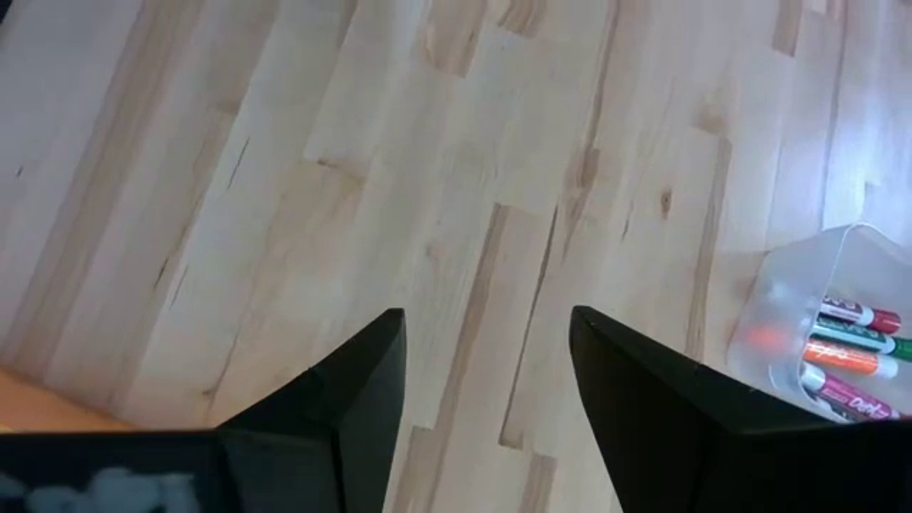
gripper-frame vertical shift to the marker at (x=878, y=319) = 0.117 m down
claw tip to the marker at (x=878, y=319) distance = 0.405 m
